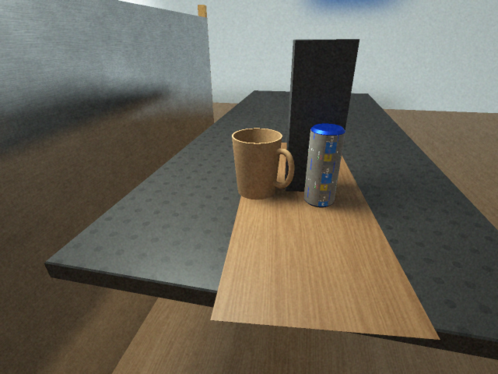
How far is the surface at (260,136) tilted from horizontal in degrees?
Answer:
86 deg.
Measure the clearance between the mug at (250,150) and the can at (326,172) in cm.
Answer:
2 cm.
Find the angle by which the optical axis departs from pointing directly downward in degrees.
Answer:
62 deg.
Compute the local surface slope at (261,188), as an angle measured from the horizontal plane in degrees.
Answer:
85 deg.
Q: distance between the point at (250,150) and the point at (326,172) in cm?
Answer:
13 cm.
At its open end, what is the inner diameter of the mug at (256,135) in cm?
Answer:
8 cm.
